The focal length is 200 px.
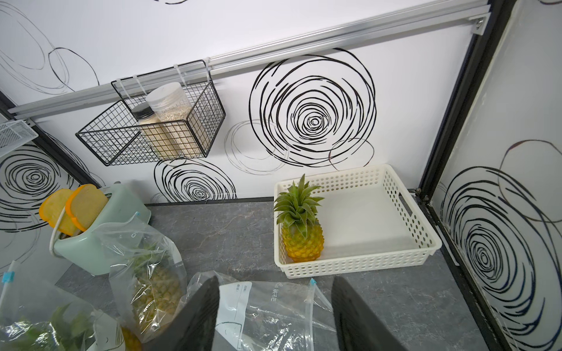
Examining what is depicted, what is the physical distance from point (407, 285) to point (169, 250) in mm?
546

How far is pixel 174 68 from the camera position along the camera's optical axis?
0.44m

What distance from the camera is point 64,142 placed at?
679 mm

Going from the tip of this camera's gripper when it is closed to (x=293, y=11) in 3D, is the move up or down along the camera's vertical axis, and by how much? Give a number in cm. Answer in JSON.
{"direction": "up", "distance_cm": 34.2}

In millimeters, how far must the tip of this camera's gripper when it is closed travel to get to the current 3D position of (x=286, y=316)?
374

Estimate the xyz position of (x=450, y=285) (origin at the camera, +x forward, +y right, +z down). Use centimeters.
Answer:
(40.5, 36.2, 21.3)

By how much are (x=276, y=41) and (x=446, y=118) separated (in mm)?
421

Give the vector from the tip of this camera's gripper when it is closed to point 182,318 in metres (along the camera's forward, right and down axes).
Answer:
(-0.028, -0.032, -0.005)

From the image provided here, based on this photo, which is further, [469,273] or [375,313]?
[469,273]

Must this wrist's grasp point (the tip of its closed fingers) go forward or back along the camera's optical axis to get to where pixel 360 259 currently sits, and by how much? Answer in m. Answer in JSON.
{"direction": "forward", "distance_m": 0.323}

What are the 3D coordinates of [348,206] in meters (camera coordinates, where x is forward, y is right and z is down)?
(0.582, 0.217, 0.090)

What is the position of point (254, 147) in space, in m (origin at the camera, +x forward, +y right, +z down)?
(0.599, -0.065, -0.078)

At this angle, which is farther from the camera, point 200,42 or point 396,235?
point 396,235

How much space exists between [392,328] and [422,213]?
0.750ft

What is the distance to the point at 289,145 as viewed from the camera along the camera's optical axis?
0.58m

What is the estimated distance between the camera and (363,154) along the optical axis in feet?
1.84

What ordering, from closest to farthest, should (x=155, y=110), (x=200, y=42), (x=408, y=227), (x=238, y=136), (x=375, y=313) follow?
(x=155, y=110), (x=375, y=313), (x=200, y=42), (x=408, y=227), (x=238, y=136)

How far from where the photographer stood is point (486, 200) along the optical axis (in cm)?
39.2

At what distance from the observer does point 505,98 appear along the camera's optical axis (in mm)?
341

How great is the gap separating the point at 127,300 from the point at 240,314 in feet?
0.82

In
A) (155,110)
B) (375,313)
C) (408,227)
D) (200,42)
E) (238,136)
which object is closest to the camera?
(155,110)

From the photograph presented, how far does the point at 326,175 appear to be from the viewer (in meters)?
0.60

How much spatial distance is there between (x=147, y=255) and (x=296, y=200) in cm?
37.6

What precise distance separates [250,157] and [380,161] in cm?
39.2

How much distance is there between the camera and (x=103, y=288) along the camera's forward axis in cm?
57.4

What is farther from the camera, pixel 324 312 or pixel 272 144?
pixel 272 144

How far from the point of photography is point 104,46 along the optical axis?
45.6cm
